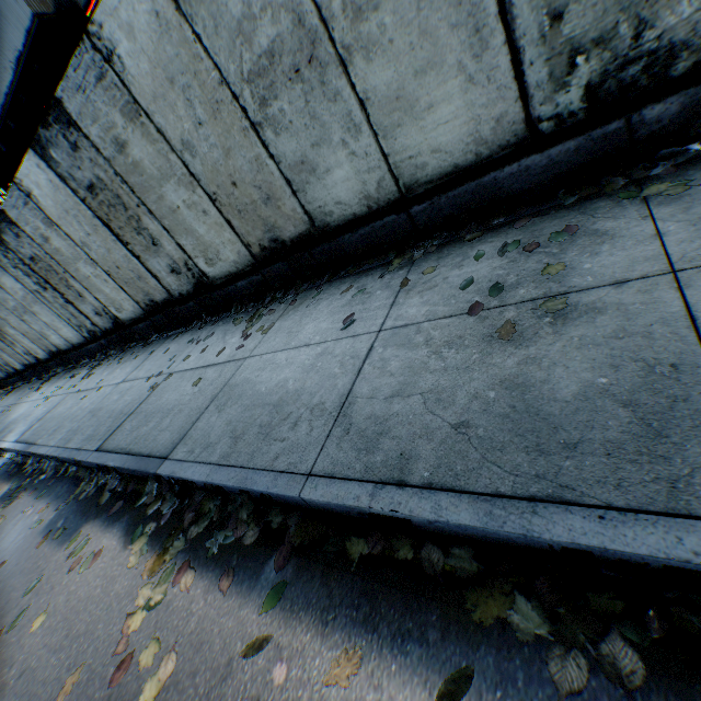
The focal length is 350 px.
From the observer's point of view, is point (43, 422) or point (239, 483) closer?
point (239, 483)

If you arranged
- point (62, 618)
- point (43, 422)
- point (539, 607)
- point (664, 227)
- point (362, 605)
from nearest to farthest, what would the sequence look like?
point (539, 607), point (362, 605), point (664, 227), point (62, 618), point (43, 422)

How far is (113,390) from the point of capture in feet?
20.4

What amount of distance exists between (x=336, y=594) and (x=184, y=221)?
5111 millimetres

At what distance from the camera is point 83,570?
2936 mm

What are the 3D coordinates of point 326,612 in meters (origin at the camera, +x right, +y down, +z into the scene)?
(-0.11, 1.24, 1.66)

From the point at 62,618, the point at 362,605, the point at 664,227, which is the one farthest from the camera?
the point at 62,618

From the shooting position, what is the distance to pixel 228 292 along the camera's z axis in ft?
18.9

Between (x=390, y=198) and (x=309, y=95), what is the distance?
1207 mm

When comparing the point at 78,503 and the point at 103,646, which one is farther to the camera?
the point at 78,503

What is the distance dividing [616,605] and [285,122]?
4.27m

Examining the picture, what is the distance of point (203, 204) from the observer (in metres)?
4.71

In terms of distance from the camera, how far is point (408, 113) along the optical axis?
3111 mm

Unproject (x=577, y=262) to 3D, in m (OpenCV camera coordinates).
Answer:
(1.49, -0.58, 2.29)

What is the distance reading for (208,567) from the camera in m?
2.24

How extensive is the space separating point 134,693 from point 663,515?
261 centimetres

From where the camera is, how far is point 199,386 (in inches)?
164

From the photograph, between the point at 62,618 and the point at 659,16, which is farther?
the point at 62,618

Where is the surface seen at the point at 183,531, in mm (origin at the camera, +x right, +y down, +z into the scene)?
(-1257, 1365, 2639)

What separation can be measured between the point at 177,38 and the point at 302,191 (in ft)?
5.76

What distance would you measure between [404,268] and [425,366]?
164 cm

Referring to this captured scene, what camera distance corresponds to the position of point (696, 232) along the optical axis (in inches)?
77.2

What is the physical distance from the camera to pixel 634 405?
1437mm
